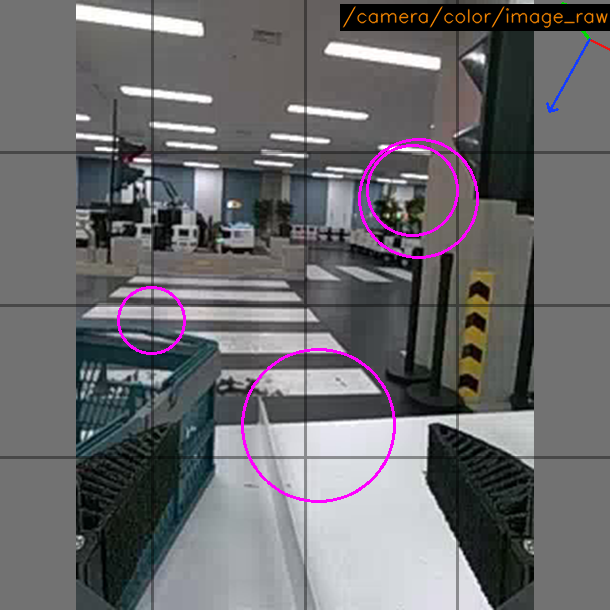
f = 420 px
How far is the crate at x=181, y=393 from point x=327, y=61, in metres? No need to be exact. approximately 4.6 m
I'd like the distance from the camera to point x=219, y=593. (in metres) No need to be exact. approximately 0.4 m
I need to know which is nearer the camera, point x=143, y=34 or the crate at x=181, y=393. the crate at x=181, y=393
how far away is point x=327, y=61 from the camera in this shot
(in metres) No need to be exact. approximately 4.1 m
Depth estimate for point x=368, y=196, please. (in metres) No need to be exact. approximately 13.7 m
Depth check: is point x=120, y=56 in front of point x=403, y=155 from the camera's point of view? yes
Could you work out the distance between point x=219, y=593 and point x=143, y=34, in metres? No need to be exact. approximately 4.7 m
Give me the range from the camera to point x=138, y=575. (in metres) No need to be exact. approximately 0.4 m
